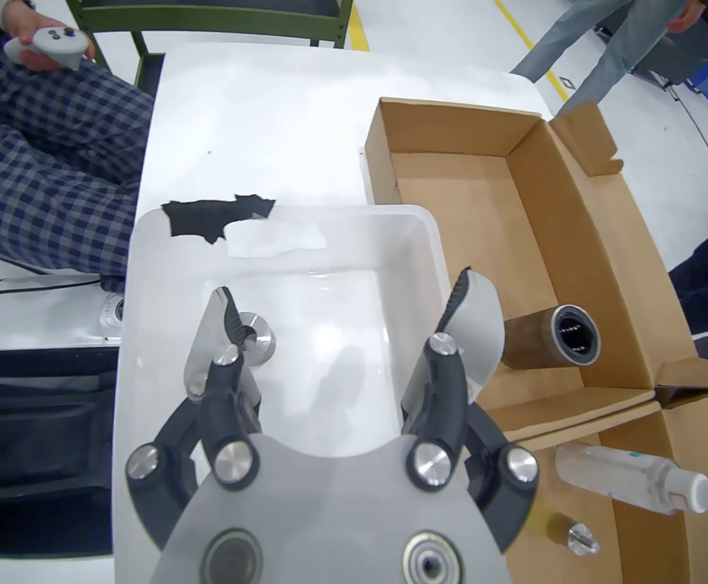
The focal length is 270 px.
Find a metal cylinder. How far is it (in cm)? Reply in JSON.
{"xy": [551, 329], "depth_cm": 20.7}
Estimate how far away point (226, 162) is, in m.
0.294
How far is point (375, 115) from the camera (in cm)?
27.9
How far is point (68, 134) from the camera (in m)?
0.362
